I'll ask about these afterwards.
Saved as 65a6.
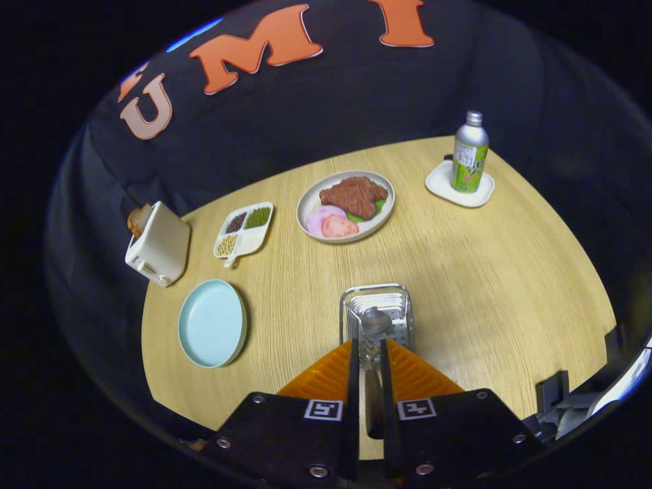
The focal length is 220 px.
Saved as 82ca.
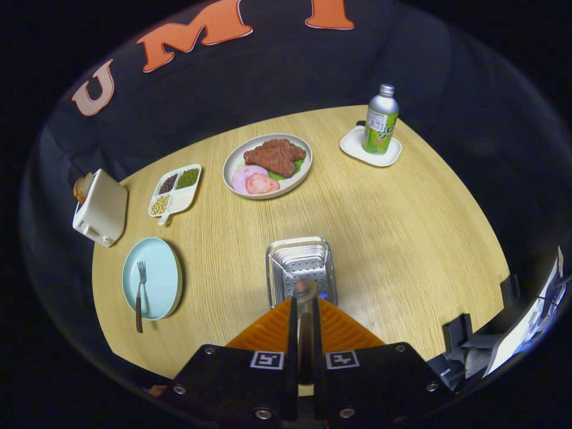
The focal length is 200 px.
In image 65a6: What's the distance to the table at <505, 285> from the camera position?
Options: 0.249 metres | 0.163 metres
0.249 metres
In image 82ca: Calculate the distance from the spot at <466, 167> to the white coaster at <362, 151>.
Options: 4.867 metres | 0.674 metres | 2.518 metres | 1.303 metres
0.674 metres
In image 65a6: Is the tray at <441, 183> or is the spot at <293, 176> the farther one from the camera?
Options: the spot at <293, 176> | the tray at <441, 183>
the spot at <293, 176>
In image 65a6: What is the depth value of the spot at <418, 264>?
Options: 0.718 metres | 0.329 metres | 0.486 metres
0.329 metres
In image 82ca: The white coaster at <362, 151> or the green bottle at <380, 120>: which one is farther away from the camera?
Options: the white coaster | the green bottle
the white coaster
